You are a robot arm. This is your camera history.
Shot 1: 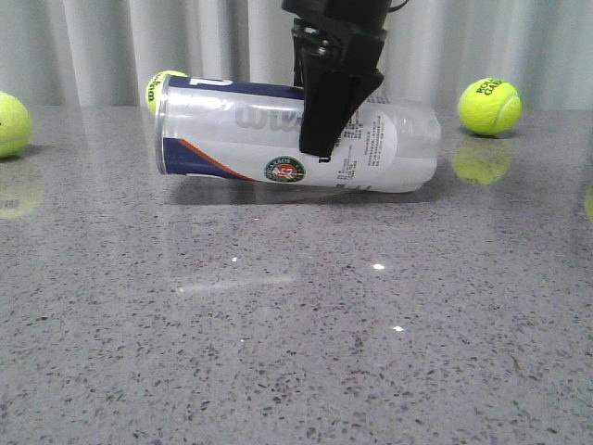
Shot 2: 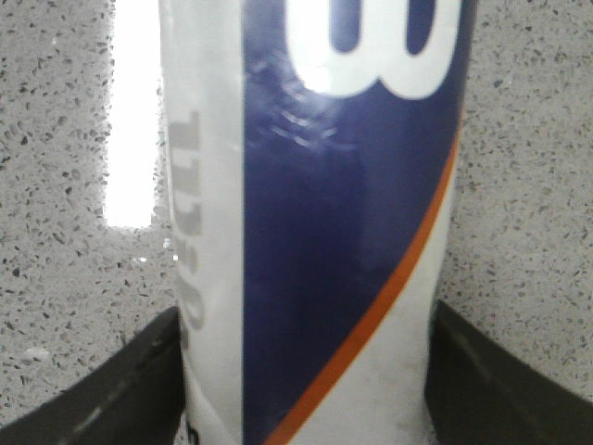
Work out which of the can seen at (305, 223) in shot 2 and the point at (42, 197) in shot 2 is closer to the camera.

The can seen at (305, 223) in shot 2.

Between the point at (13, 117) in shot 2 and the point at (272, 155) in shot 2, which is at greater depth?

The point at (13, 117) in shot 2.

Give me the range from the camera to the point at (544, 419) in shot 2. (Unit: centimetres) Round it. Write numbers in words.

Six centimetres.

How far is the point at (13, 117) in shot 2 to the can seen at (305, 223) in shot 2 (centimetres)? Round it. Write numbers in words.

Thirteen centimetres.

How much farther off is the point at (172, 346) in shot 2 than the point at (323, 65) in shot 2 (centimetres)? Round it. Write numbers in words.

Three centimetres.

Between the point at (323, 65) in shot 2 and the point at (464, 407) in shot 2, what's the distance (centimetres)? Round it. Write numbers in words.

Seven centimetres.

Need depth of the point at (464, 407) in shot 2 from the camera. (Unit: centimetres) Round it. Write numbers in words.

Nine centimetres.

